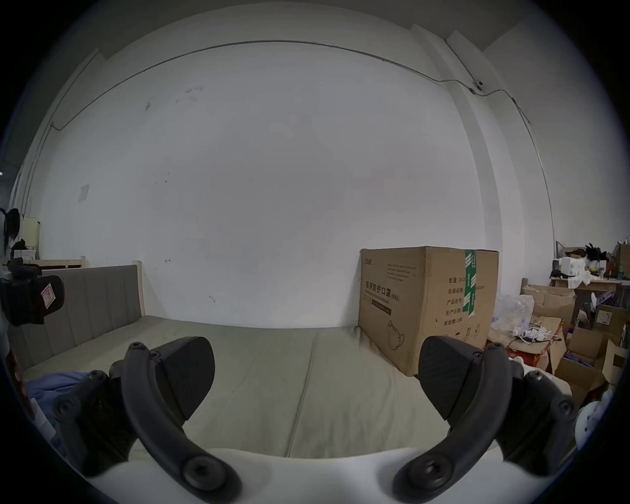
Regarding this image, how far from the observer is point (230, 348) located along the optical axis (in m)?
0.738

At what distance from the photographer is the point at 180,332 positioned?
797mm

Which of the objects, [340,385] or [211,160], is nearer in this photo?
[340,385]

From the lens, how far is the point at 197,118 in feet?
3.223

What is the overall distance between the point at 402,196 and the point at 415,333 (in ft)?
3.121

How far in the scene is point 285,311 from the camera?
3.522 ft

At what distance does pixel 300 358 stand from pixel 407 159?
145.2 centimetres

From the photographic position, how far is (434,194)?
1.210 m

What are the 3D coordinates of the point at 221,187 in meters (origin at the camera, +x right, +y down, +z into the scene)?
(-0.578, -0.403, 1.024)

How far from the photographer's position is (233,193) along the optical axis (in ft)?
3.398

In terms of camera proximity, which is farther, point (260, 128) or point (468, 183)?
point (468, 183)

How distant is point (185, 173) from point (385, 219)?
1.387 m

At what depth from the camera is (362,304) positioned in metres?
1.097

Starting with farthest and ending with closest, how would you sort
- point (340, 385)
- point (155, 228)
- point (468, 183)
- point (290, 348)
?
1. point (468, 183)
2. point (155, 228)
3. point (290, 348)
4. point (340, 385)

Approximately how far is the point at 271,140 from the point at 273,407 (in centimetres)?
136.4

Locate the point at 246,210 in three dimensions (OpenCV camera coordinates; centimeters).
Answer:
(-40.8, -25.0, 104.8)

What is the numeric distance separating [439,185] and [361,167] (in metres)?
0.691

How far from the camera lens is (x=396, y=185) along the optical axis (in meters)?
1.172

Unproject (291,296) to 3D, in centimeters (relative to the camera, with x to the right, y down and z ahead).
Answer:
(-13.7, 26.4, 108.3)

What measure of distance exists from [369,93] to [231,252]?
5.376ft

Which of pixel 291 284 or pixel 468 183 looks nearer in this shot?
pixel 291 284

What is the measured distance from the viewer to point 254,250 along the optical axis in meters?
1.054

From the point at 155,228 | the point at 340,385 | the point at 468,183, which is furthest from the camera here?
the point at 468,183
